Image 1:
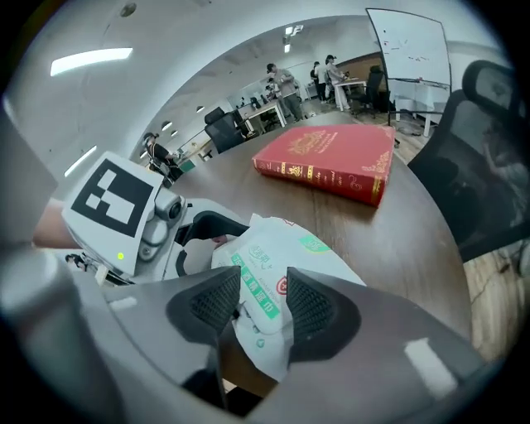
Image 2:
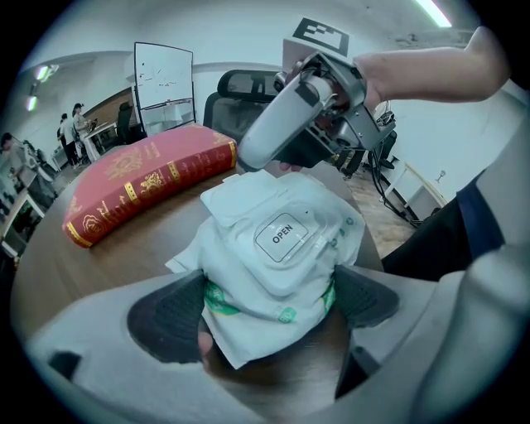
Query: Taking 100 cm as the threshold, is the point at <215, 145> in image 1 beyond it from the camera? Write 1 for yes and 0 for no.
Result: 1
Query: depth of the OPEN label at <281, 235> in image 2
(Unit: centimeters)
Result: ~9.8 cm
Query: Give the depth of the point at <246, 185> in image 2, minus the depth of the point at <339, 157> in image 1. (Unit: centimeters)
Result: -2.7 cm
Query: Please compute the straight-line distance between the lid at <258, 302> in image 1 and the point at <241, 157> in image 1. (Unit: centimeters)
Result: ~51.6 cm
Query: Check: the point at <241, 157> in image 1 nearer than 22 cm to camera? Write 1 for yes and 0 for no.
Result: 0
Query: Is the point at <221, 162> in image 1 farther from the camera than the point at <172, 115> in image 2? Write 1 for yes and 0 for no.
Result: 0
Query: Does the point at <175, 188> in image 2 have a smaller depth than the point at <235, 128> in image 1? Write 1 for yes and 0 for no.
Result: 1
